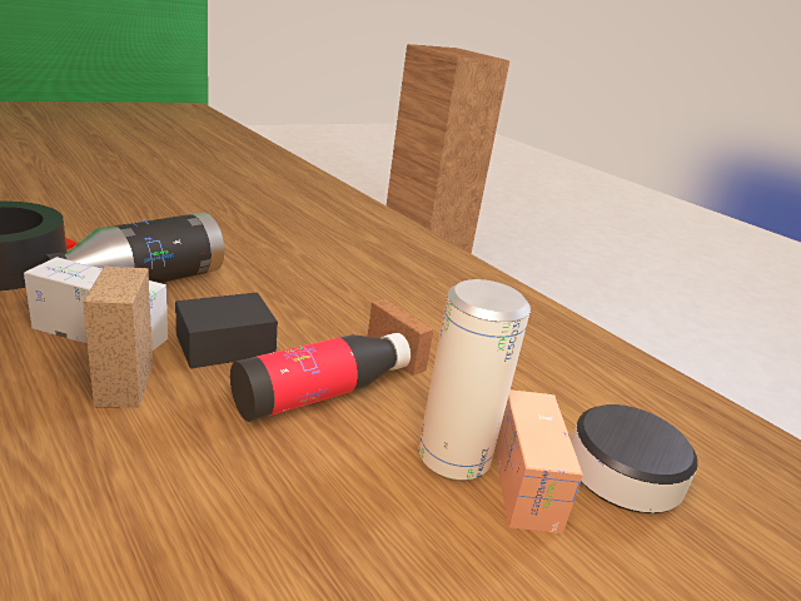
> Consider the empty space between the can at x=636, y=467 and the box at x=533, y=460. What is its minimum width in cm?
around 1.9 cm
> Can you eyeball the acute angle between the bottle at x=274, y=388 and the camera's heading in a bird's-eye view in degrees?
around 50 degrees
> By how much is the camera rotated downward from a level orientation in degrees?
around 27 degrees
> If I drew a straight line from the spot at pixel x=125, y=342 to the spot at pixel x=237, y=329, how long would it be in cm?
around 9.9 cm
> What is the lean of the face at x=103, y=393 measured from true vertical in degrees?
around 0 degrees
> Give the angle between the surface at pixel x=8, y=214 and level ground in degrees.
around 90 degrees
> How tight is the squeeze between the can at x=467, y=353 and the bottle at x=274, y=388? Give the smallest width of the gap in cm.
around 6.3 cm
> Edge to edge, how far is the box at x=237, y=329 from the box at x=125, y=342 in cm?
around 2.6 cm
